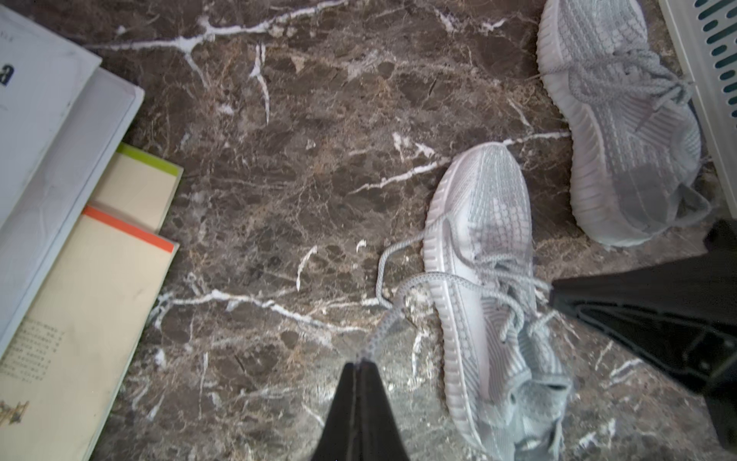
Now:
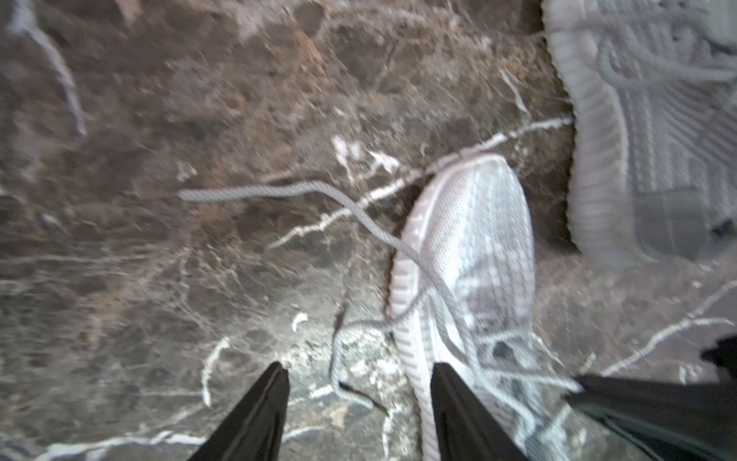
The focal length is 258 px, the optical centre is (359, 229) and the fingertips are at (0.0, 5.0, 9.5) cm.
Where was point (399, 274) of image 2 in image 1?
[430, 219]
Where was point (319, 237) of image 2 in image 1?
[379, 192]
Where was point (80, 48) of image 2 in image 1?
[274, 83]
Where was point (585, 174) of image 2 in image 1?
[579, 168]
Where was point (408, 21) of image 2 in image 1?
[444, 70]
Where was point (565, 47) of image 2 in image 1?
[555, 83]
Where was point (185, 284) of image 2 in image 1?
[299, 208]
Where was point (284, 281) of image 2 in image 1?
[354, 216]
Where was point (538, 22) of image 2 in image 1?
[535, 71]
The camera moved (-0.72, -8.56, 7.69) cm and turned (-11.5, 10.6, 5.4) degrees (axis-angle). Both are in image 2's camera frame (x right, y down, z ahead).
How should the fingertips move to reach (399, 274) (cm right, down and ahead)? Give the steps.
Match in image 1: (430, 219)
Lens distortion: small
Without the rotation = (430, 219) rotated by (11.5, -10.6, -5.4) degrees = (378, 163)
Disparity in y = 163 − 274 = -111 px
Pixels from centre = 163 − 229 = -66 px
Depth = (focal length × move down − pixels from centre × move ahead) ÷ disparity = (258 × (-8.56) − (-66) × 7.69) ÷ (-111) = (-2208.48 − (-507.54)) ÷ (-111) = -1700.94 ÷ (-111) = 15.3 cm
Right of the camera ≈ 2.3 cm
Down from the camera ≈ 2.5 cm
Offset = (right, down, depth) − fingertips = (2.3, 2.5, 15.3) − (0.0, 5.0, 9.5) = (2.3, -2.5, 5.8) cm
Would closing now pinch that exact spot? no
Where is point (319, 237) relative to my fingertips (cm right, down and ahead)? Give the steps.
Match in image 1: (379, 192)
Lens distortion: small
Without the rotation = (379, 192) rotated by (11.5, -10.6, -5.4) degrees = (324, 137)
Disparity in y = 137 − 237 = -100 px
Pixels from centre = 137 − 229 = -92 px
Depth = (focal length × move down − pixels from centre × move ahead) ÷ disparity = (258 × (-8.56) − (-92) × 7.69) ÷ (-100) = (-2208.48 − (-707.48)) ÷ (-100) = -1501 ÷ (-100) = 15.0 cm
Right of the camera = (x − centre x) × depth ÷ focal length = (319 − 359) × 15.0 ÷ 258 = -2.3 cm
Down from the camera = (y − centre y) × depth ÷ focal length = (237 − 229) × 15.0 ÷ 258 = 0.5 cm
Offset = (right, down, depth) − fingertips = (-2.3, 0.5, 15.0) − (0.0, 5.0, 9.5) = (-2.3, -4.5, 5.5) cm
Would closing now pinch that exact spot? no
